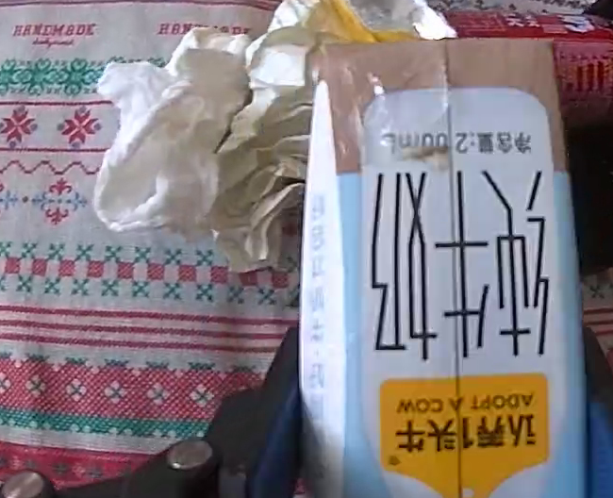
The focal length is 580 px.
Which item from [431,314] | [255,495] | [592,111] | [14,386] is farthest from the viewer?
[592,111]

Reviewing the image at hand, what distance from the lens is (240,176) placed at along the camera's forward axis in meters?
0.189

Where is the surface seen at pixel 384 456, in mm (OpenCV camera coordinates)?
(12, 36, 94)

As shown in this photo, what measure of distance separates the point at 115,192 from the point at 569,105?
16.5 cm

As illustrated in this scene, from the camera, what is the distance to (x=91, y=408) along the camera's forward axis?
181mm

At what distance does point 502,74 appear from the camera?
0.103m

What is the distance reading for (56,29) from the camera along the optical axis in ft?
0.751

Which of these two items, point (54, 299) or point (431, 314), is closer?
point (431, 314)

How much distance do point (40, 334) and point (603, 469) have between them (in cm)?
17.6

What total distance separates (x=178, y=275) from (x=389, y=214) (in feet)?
0.377

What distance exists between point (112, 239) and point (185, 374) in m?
0.054

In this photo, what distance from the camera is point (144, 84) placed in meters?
0.175

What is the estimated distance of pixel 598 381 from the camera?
9.3 cm

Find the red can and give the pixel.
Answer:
(567,61)

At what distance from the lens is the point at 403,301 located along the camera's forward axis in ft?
0.325

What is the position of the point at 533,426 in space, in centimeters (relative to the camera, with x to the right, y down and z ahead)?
(3.7, 3.1, 9.0)

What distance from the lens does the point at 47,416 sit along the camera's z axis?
0.582 feet

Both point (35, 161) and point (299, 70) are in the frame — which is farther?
point (35, 161)

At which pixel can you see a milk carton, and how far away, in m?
(440, 321), 0.097 m
